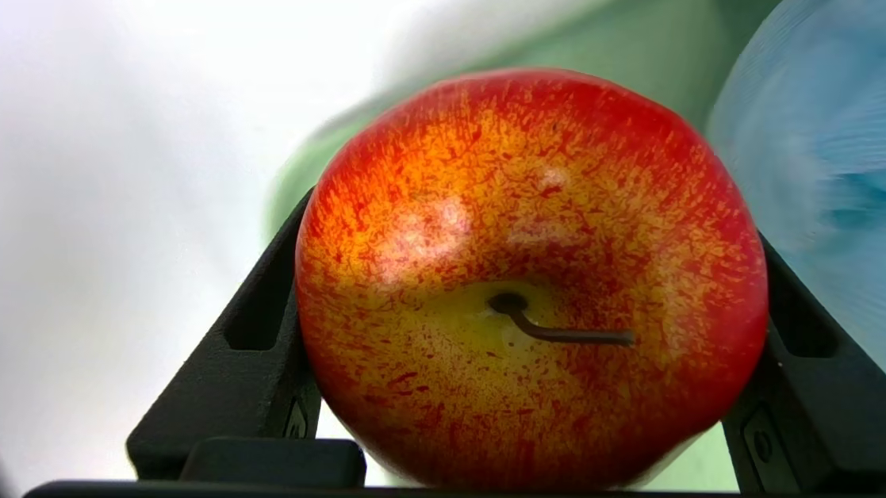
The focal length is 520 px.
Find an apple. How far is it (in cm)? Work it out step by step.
Location: (532, 270)
Edges: (295, 279), (765, 279)
Apparent size = 765 - 295 = 470 px
Actual size ≈ 6.6 cm
Distance = focal length * actual size / apparent size = 520 * 6.6 / 470 = 7.3 cm
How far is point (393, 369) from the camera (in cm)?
7.0
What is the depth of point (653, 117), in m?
0.070
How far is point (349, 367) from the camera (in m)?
0.071
